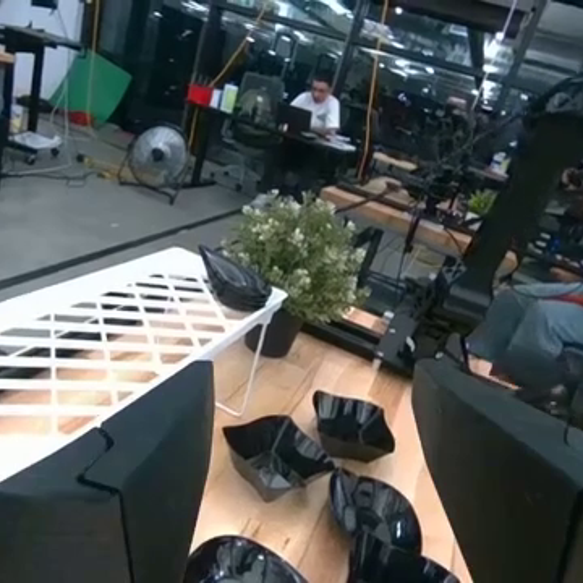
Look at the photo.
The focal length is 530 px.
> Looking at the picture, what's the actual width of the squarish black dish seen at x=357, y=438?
about 8.3 cm
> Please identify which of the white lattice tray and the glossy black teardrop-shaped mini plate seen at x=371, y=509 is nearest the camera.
the white lattice tray
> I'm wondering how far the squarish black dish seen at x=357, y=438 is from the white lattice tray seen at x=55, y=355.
about 32.2 cm
